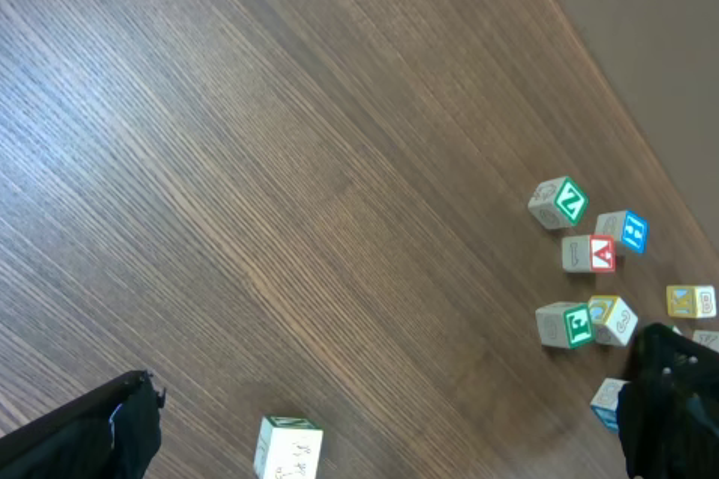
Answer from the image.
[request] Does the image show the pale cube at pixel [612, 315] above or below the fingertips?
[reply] In the image, the pale cube at pixel [612, 315] is above the fingertips.
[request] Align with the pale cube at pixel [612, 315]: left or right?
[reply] It's right for the pale cube at pixel [612, 315].
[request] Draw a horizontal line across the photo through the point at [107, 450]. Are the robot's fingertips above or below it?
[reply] The robot's fingertips appear above the point at [107, 450] in the photo.
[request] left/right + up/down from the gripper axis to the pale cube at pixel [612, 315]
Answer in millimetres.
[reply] Aligning the claw with the pale cube at pixel [612, 315] in the end effector's frame takes 174 mm right and 166 mm down.
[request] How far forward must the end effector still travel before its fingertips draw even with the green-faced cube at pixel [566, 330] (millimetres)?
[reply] Approximately 226 mm.
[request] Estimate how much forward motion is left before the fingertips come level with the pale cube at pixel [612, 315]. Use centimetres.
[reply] Approximately 25.0 cm.
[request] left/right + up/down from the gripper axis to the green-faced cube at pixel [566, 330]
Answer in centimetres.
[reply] Move the gripper 12.8 cm right and 16.3 cm down.
